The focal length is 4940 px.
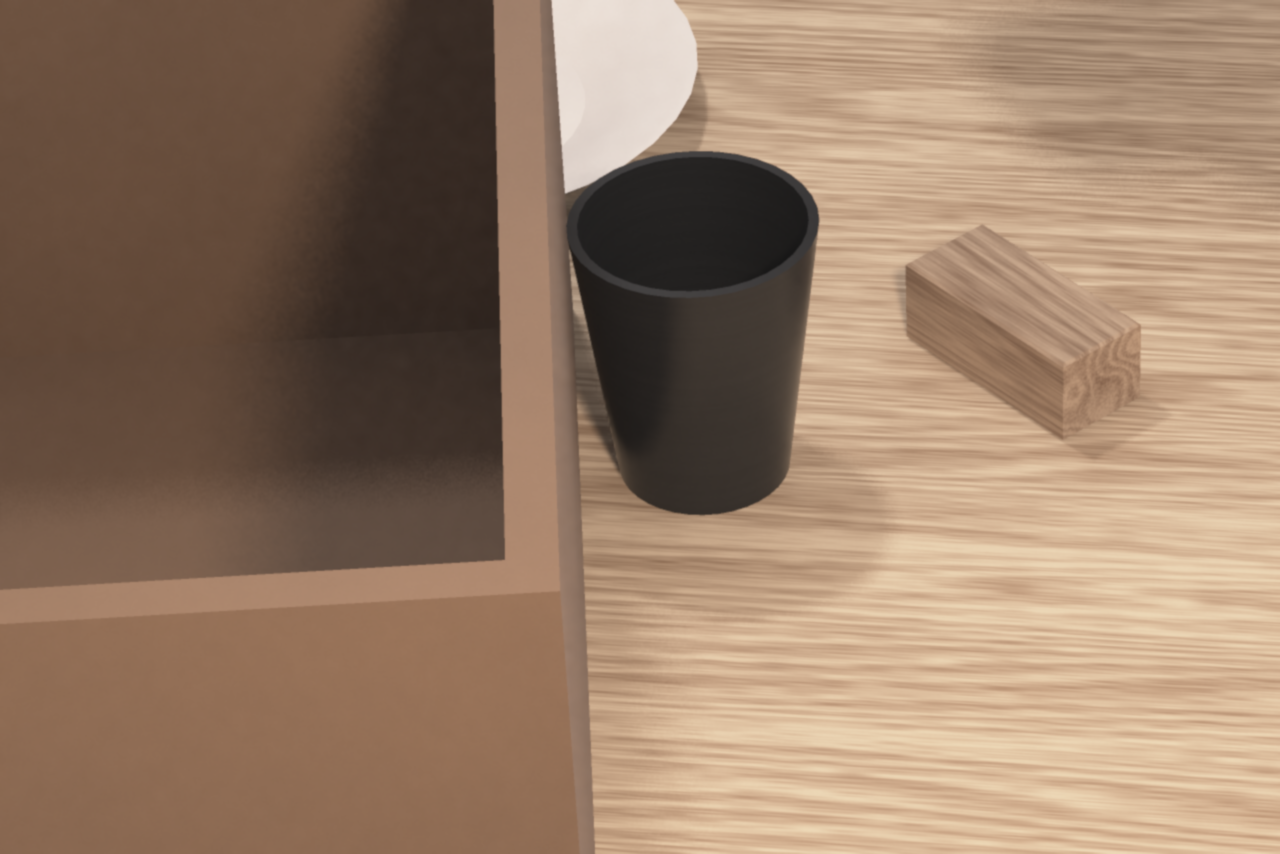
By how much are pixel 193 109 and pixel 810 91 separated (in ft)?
0.777

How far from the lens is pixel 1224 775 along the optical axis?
130.8 centimetres

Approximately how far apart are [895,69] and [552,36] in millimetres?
216

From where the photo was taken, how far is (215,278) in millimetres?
1462

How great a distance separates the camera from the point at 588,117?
1.560 meters

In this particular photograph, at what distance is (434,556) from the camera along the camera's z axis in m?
1.393

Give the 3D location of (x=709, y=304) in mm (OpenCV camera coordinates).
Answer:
(19, -33, 1348)

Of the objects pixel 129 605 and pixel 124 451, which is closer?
pixel 129 605

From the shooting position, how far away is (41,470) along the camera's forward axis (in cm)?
143.3

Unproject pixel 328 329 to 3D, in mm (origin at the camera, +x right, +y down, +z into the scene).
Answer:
(-93, -29, 1475)

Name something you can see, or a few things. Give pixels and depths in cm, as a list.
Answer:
- block (1023,331): 142.2 cm

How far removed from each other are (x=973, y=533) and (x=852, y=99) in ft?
0.731

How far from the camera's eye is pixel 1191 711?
4.361ft

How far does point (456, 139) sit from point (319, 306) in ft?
0.238

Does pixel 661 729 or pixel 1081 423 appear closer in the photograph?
pixel 661 729

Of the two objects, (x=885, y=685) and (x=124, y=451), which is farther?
(x=124, y=451)

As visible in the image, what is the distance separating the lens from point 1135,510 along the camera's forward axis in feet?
4.588

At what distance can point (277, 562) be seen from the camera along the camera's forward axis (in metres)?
1.394
